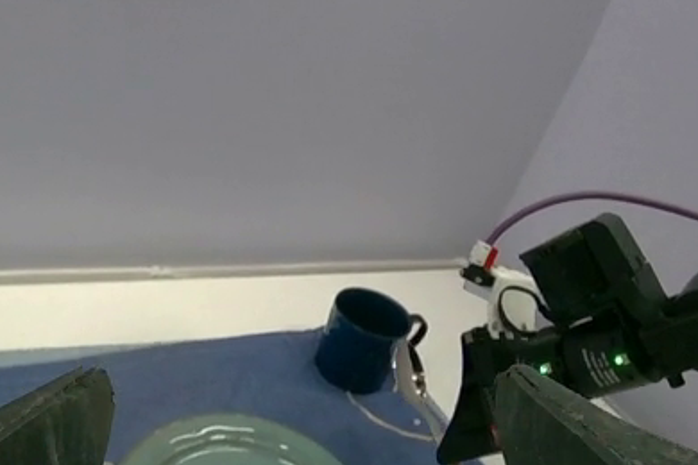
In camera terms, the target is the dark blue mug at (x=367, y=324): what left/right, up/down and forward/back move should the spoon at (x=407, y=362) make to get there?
left 3.9 centimeters, up 3.8 centimeters, forward 5.1 centimeters
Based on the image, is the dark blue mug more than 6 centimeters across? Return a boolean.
true
